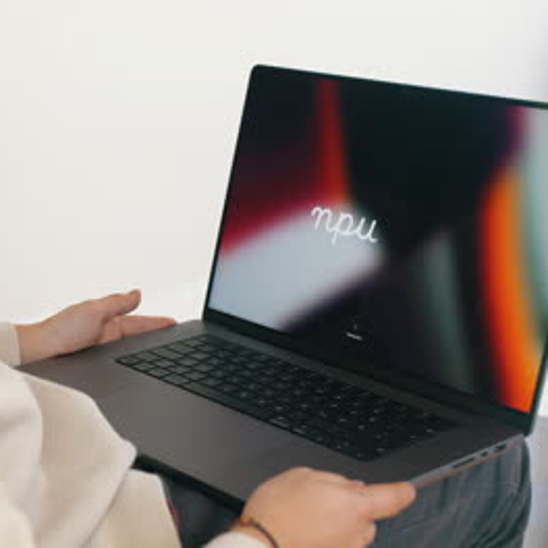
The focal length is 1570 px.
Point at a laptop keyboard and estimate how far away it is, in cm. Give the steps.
Pixel: (287, 397)
Opposite edges: (117, 360), (453, 426)
Span in the image = √((453 - 117)² + (426 - 360)²) = 342 px
Real span ≈ 25.0 cm
Depth = focal length × real span / span in the image = 1570 × 25.0 / 342 = 114.8 cm
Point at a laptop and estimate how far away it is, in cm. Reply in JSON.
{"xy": [360, 291], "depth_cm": 121.4}
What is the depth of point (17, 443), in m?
0.952
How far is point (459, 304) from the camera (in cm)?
115.1
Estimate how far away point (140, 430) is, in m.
1.100
